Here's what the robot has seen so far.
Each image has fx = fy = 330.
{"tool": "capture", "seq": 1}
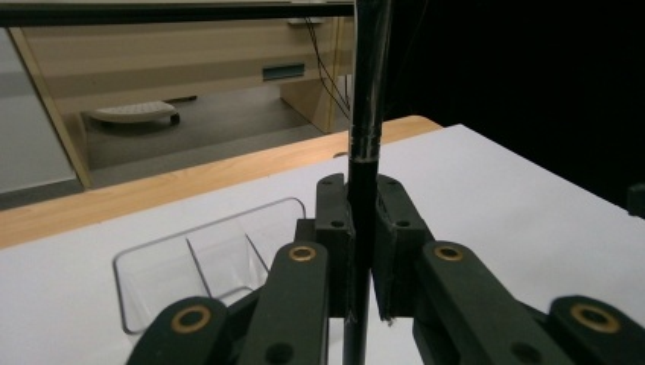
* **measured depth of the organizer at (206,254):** 23.7 cm.
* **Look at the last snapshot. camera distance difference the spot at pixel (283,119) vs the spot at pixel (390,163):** 142.3 cm.
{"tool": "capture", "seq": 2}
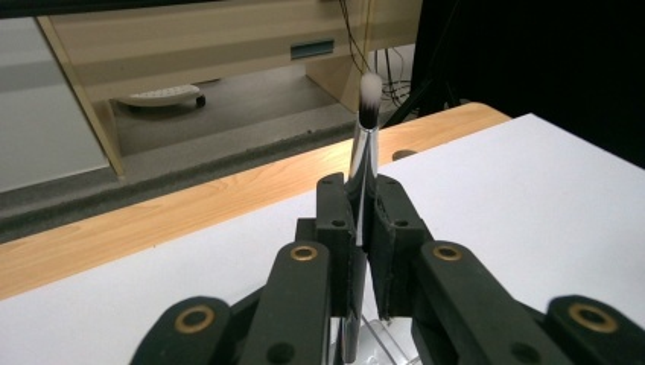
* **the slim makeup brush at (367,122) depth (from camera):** 8.6 cm.
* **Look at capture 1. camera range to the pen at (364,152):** 8.5 cm.
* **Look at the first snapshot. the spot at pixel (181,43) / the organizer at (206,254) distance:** 122.0 cm.
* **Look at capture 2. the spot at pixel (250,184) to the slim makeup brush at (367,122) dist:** 35.8 cm.
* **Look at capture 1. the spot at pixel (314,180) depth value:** 45.1 cm.
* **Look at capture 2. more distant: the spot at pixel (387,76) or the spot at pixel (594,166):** The spot at pixel (387,76).
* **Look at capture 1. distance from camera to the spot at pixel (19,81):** 102.1 cm.
